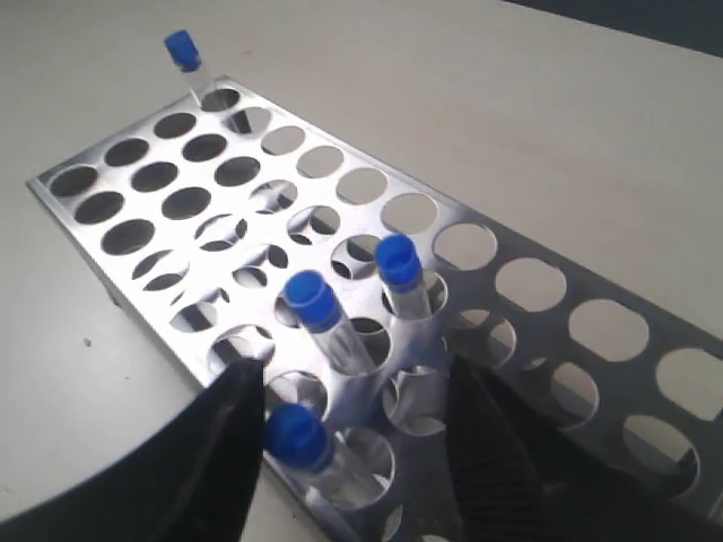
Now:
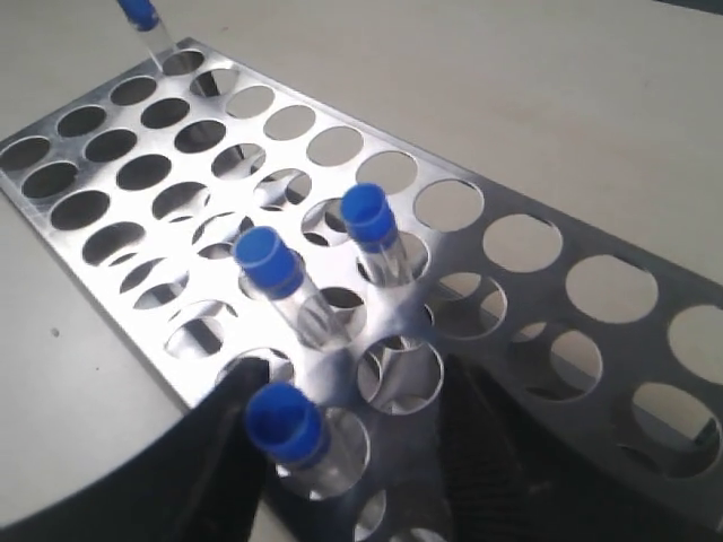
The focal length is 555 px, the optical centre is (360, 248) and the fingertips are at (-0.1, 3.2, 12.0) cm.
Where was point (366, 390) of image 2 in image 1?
[388, 412]
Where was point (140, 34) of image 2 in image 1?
[184, 74]
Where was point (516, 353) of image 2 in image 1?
[524, 383]
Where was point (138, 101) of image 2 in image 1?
[179, 135]
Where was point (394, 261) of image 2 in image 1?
[418, 299]
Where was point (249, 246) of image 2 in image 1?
[296, 288]
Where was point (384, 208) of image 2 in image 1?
[413, 256]
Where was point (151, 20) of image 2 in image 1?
[195, 63]
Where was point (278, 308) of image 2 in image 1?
[315, 339]
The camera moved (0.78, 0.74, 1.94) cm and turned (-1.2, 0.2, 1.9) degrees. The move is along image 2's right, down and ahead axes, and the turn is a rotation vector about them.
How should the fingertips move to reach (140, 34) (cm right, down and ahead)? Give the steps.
Same point in image 1: (184, 74)
Lens distortion: small
With the camera's turn undone = (184, 74) rotated by (1.2, -0.2, -1.9) degrees = (175, 67)
Disparity in x = 175 - 140 = 35 px
Pixels from centre = 175 - 360 = -185 px
Depth = (focal length · move right - pixels from centre · move ahead) / disparity = (555 · 0.78 - (-185) · 1.94) / 35 = (432.9 - (-358.9)) / 35 = 791.8 / 35 = 22.6 cm
Right of the camera ≈ -8.8 cm
Down from the camera ≈ -8.6 cm
From the fingertips = (right, down, depth) - fingertips = (-8.8, -8.6, 22.6) - (-0.1, 3.2, 12.0) = (-8.7, -11.8, 10.6) cm
Between the fingers? no
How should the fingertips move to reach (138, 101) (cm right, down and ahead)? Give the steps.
Same point in image 1: (179, 135)
Lens distortion: small
With the camera's turn undone = (179, 135) rotated by (1.2, -0.2, -1.9) degrees = (172, 129)
Disparity in x = 172 - 138 = 34 px
Pixels from centre = 172 - 360 = -188 px
Depth = (focal length · move right - pixels from centre · move ahead) / disparity = (555 · 0.78 - (-188) · 1.94) / 34 = (432.9 - (-364.72)) / 34 = 797.62 / 34 = 23.5 cm
Right of the camera = (x - centre x) · depth / focal length = (138 - 360) · 23.5 / 555 = -9.4 cm
Down from the camera = (y - centre y) · depth / focal length = (101 - 248) · 23.5 / 555 = -6.2 cm
From the fingertips = (right, down, depth) - fingertips = (-9.4, -6.2, 23.5) - (-0.1, 3.2, 12.0) = (-9.3, -9.4, 11.5) cm
Between the fingers? no
